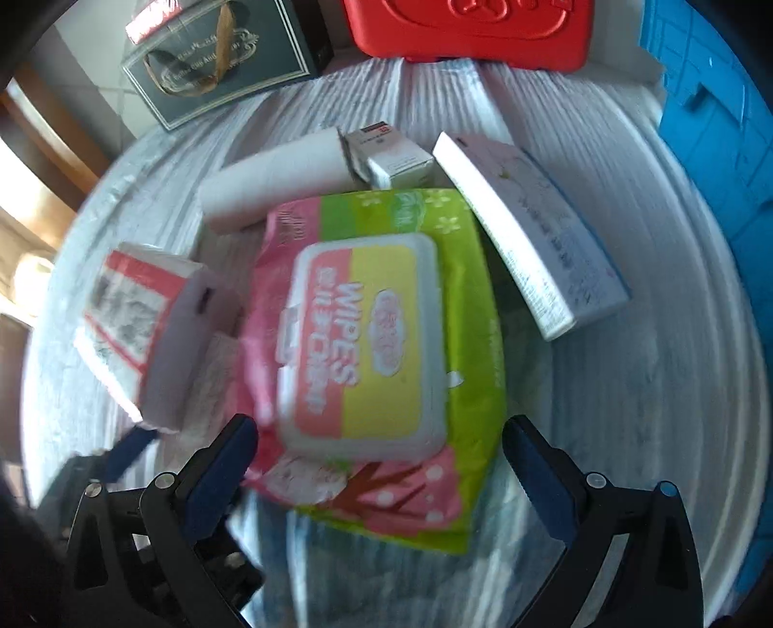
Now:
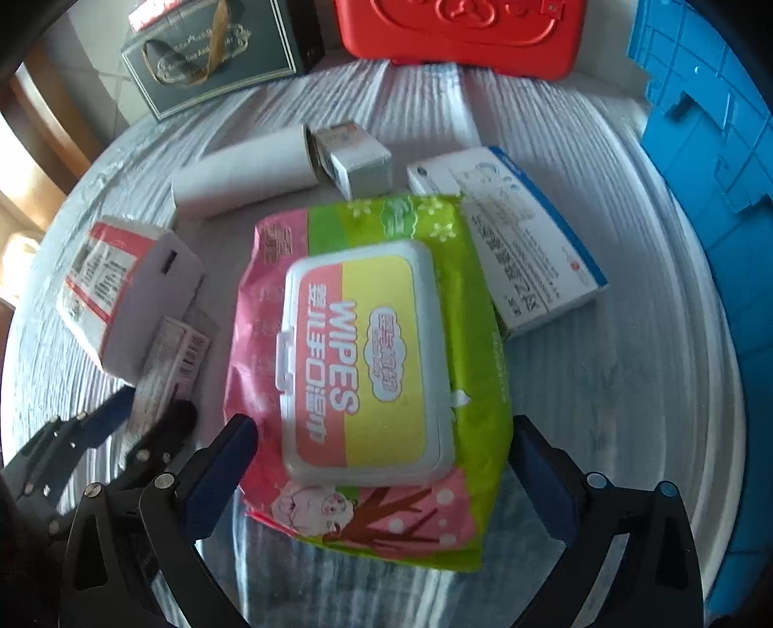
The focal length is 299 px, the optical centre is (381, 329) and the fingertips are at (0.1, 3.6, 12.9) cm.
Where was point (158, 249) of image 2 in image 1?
[192, 288]
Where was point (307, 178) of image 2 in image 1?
[345, 184]
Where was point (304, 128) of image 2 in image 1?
[338, 133]
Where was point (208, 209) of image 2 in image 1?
[240, 220]
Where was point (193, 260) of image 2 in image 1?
[230, 292]
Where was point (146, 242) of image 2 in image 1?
[177, 280]
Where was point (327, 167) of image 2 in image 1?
[362, 171]
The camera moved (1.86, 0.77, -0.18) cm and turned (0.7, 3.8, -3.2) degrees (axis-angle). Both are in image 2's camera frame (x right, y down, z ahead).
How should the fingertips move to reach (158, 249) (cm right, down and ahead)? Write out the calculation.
Same point in image 1: (192, 288)
Lens distortion: too large to triangulate
Depth ~ 12.8 cm
Right of the camera ~ -12.5 cm
Down from the camera ~ -4.5 cm
Offset = (right, down, depth) - fingertips = (-12.5, -4.5, 12.8) - (0.1, 3.6, 12.9) = (-12.6, -8.1, -0.1) cm
Would the fingertips close on that exact spot? no
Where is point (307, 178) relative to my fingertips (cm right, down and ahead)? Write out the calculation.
Same point in image 1: (345, 184)
Lens distortion: too large to triangulate
Depth ~ 16.5 cm
Right of the camera ~ -4.6 cm
Down from the camera ~ -9.4 cm
Offset = (right, down, depth) - fingertips = (-4.6, -9.4, 16.5) - (0.1, 3.6, 12.9) = (-4.7, -13.0, 3.6) cm
Would the fingertips close on that exact spot? no
